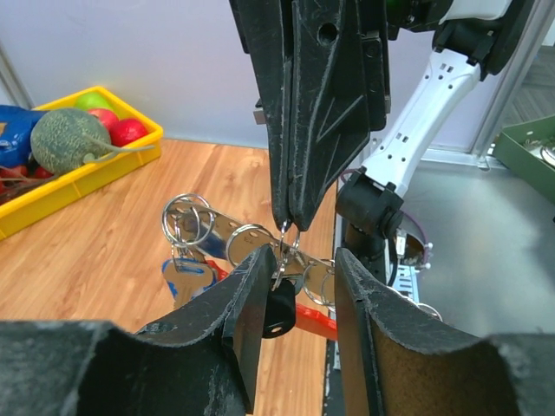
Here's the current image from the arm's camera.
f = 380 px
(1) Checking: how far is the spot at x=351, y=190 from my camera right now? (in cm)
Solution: 51.0 cm
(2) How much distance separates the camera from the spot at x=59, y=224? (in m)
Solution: 0.648 m
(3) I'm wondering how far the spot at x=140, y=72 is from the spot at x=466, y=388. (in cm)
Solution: 87.6 cm
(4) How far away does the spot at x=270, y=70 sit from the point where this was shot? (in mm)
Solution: 160 mm
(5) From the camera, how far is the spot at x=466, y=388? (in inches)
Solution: 1.4 in
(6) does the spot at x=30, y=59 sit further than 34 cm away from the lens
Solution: Yes
